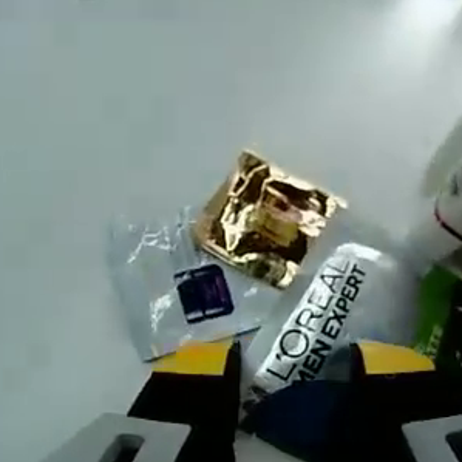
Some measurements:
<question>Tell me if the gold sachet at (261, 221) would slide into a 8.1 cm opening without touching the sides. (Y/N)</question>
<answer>Y</answer>
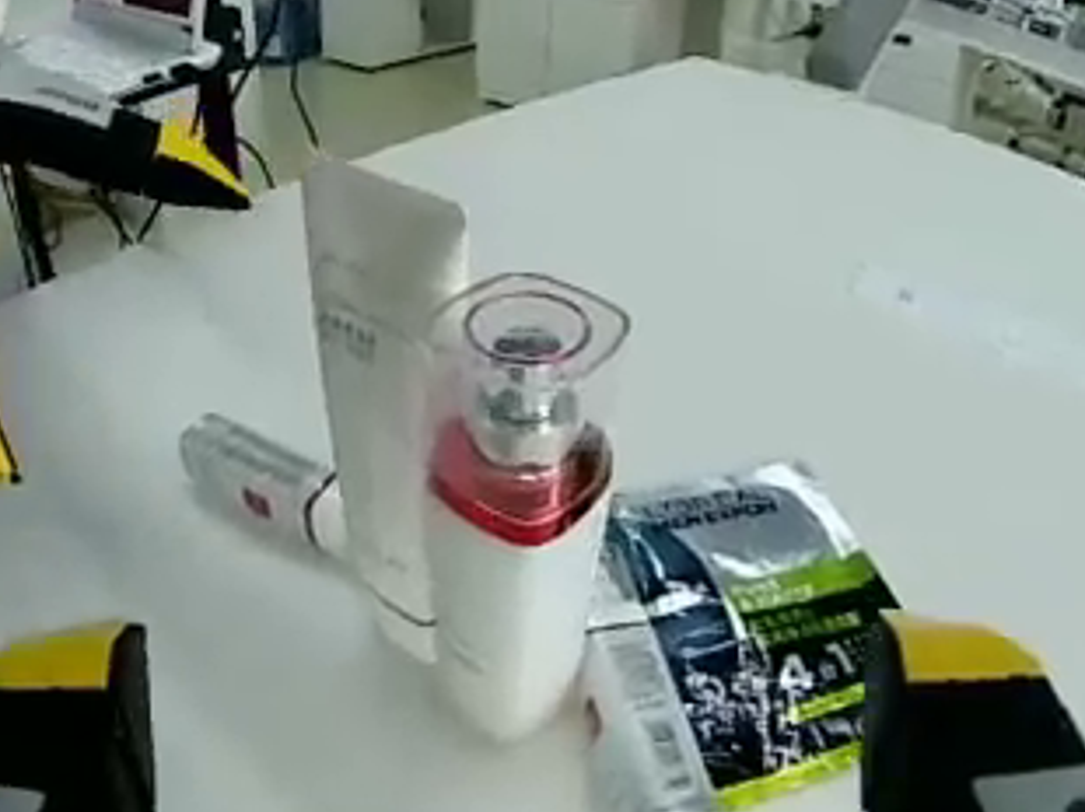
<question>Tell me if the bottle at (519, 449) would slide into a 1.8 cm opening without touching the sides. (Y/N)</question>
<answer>N</answer>
